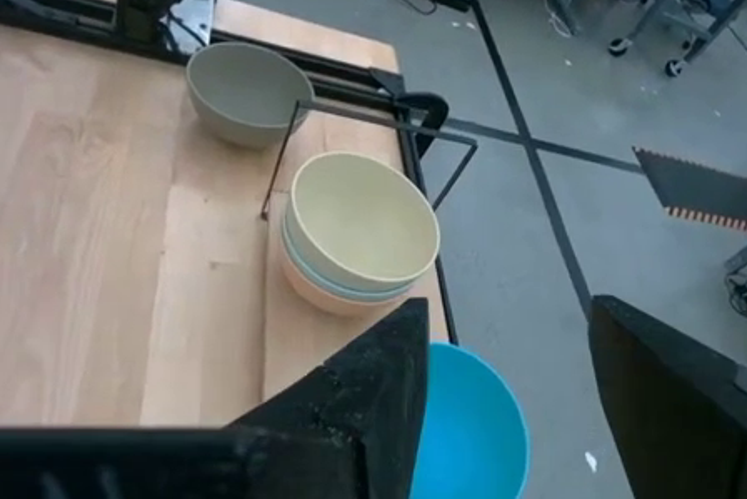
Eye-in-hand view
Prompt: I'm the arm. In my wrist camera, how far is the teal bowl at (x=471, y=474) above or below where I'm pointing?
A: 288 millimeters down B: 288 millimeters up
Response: A: 288 millimeters down

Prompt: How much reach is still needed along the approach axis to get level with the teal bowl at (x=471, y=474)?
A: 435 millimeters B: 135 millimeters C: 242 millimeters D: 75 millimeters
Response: C: 242 millimeters

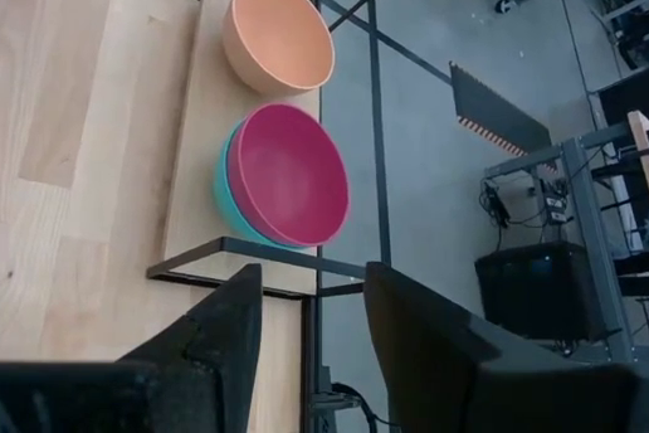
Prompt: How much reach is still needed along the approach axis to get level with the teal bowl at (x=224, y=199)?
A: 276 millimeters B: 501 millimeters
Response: A: 276 millimeters

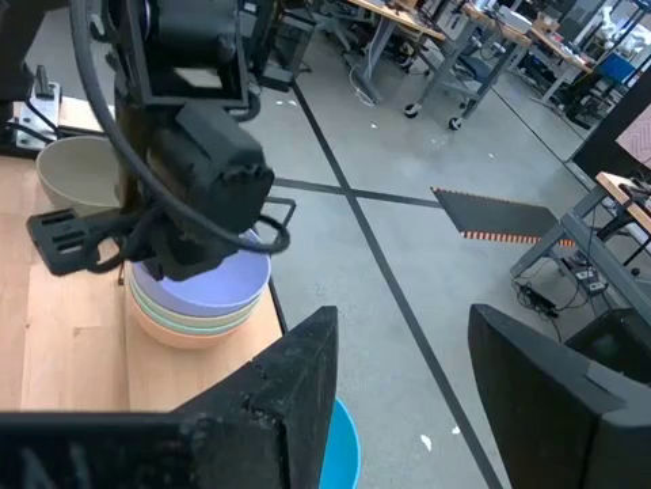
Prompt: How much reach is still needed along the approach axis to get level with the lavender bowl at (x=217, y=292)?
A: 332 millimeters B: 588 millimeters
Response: A: 332 millimeters

